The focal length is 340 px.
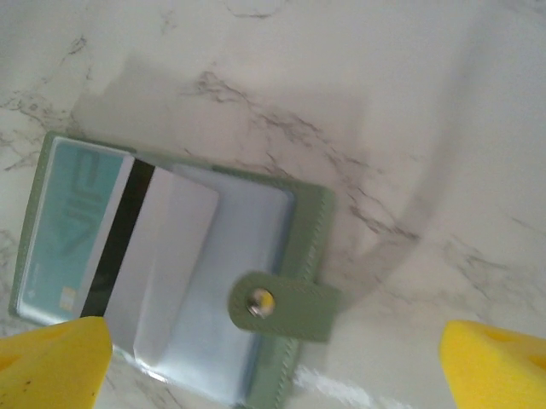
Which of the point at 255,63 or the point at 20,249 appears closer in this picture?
the point at 255,63

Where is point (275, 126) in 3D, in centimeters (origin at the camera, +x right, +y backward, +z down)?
(0.1, -15.3, -3.7)

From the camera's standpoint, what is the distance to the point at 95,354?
0.09m

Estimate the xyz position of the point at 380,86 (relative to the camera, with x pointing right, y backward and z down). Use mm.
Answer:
(46, -141, -51)

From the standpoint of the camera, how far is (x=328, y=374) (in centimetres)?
14.1

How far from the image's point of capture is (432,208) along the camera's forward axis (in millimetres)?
133

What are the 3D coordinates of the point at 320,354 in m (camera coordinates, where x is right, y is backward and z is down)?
(0.020, -0.142, 0.063)

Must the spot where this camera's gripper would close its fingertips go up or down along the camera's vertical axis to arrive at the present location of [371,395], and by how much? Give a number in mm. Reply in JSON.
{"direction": "down", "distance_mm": 41}

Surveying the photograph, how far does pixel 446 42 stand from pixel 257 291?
0.12 m

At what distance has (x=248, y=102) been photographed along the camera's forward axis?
157 millimetres

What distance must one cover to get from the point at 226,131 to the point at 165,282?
75mm

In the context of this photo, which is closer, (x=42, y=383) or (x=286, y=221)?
(x=42, y=383)

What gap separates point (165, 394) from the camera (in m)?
0.16

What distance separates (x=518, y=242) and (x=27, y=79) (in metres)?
0.26

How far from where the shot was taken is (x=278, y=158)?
152mm

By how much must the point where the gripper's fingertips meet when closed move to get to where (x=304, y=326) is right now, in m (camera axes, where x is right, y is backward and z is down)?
(0.011, -0.033, 0.009)

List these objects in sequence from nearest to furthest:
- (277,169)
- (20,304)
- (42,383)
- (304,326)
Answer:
(42,383)
(304,326)
(277,169)
(20,304)

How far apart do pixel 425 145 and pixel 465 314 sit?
2.68 inches

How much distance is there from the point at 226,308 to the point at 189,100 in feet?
0.33

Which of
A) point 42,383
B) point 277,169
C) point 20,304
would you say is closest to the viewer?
point 42,383

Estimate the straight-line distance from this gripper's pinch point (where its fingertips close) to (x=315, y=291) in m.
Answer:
0.04

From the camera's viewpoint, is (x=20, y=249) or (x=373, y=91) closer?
(x=373, y=91)

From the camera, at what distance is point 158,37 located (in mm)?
172

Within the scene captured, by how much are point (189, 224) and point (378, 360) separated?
0.10m

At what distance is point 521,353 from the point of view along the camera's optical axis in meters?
0.07

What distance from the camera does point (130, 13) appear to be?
0.18 metres

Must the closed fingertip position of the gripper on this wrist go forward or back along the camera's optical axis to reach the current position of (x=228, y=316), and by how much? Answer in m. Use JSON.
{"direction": "forward", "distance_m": 0.049}
